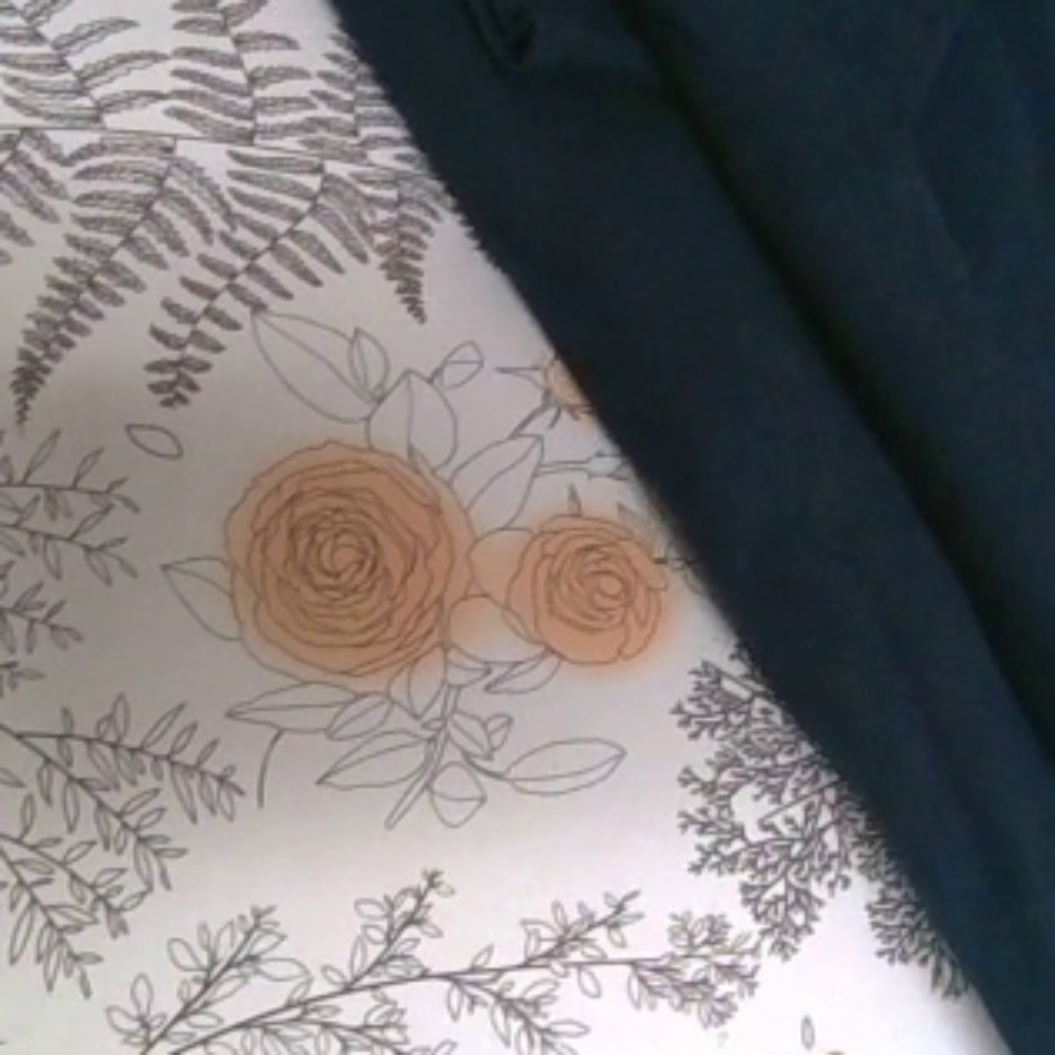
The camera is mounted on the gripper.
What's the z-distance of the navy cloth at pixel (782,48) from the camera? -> The navy cloth at pixel (782,48) sits about 23.9 centimetres away.
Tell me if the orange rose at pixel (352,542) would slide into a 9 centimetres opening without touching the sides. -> Yes
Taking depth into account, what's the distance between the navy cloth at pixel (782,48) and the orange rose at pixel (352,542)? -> The distance is about 12.1 centimetres.
